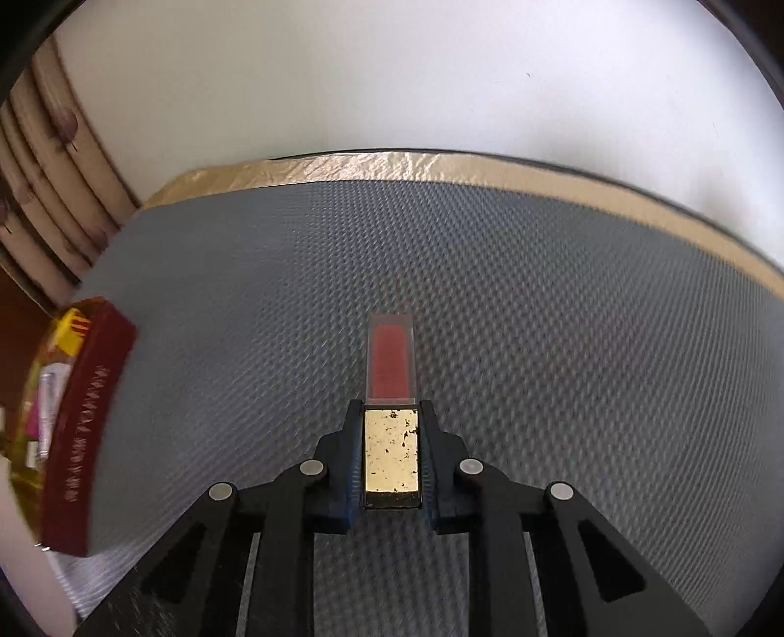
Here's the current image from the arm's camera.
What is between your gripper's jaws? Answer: The gold cap of a lip gloss tube
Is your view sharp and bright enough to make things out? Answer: Yes, the light is soft and fairly dim, but the main things are clear, with some blur toward the edges.
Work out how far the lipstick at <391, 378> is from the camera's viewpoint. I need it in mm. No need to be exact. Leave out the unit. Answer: 107
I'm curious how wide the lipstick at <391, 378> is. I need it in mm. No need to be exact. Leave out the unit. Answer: 17
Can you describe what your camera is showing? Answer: My black gripper is holding a reddish lip gloss tube with a worn gold cap over a grey textured surface, with a dark red box of small items off to the left and a pale wall behind.
